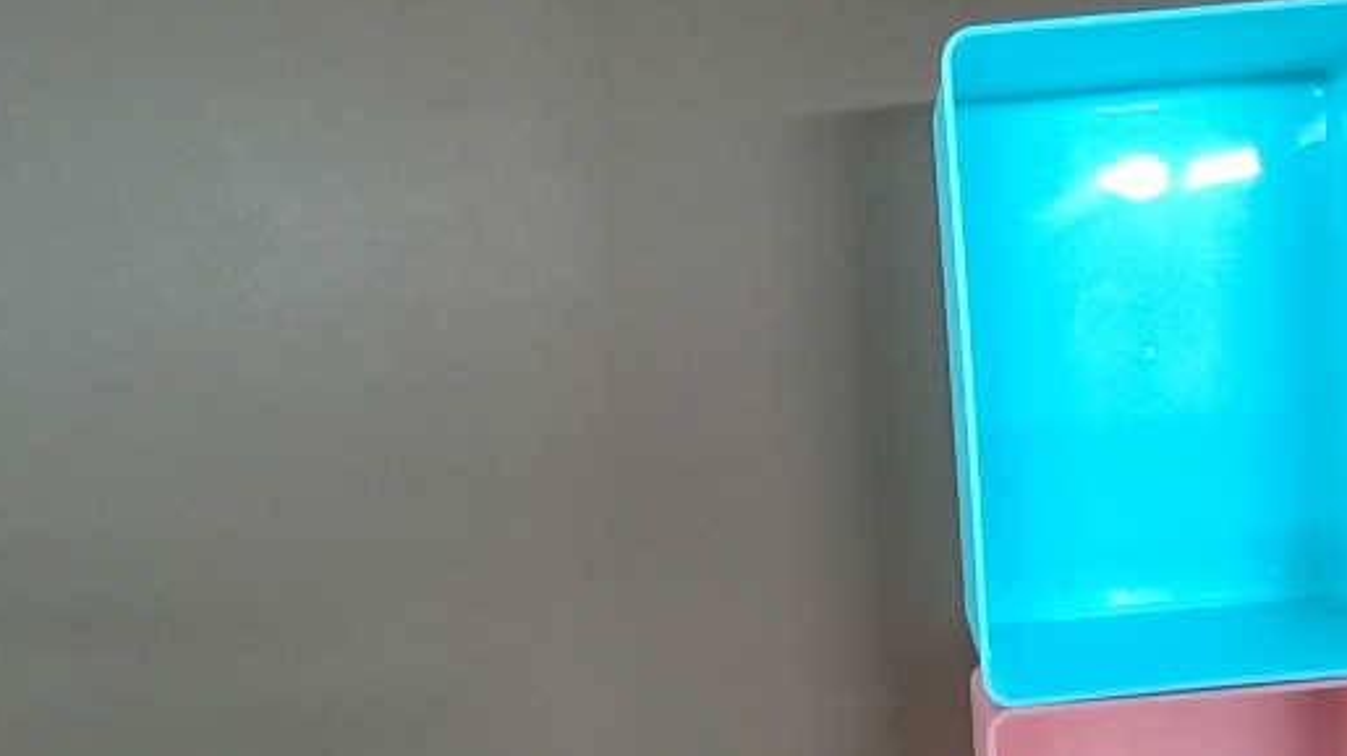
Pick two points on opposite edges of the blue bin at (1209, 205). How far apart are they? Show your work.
Physical span ≈ 32.2 cm
Edges: (1198, 8), (1243, 684)
Span in pixels = √((1243 − 1198)² + (684 − 8)²) = 677 px
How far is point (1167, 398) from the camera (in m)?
0.577
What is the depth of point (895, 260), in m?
0.563
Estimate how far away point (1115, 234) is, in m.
0.565
